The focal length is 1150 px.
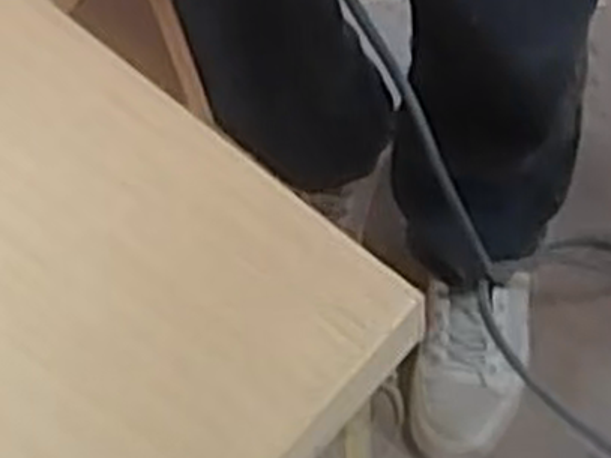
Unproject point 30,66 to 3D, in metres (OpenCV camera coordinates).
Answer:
(-0.039, -0.023, 0.172)

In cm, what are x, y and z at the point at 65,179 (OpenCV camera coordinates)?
(-3.2, -0.7, 16.4)

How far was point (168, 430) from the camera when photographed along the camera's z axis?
0.148 meters

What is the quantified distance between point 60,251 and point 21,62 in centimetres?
3.1

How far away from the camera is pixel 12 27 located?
175 millimetres

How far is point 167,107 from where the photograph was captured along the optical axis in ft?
0.548

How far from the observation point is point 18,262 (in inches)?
6.28

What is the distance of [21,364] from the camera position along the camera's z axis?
6.05 inches

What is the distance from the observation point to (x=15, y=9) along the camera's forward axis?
0.578 feet

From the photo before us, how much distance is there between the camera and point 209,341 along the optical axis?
0.152 meters

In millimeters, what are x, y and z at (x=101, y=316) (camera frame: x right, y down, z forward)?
(-26, 11, 155)

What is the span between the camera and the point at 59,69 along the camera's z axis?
17.1cm

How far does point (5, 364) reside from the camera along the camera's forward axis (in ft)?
0.505
